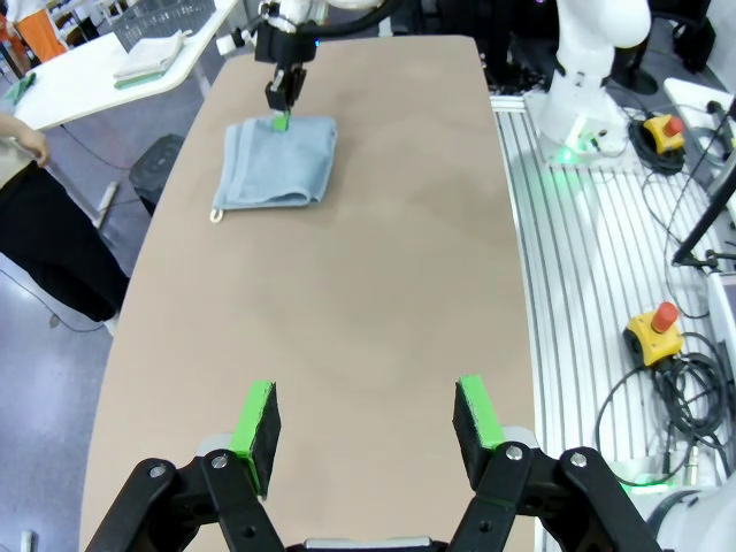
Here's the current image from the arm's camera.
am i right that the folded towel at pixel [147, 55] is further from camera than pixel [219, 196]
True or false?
True.
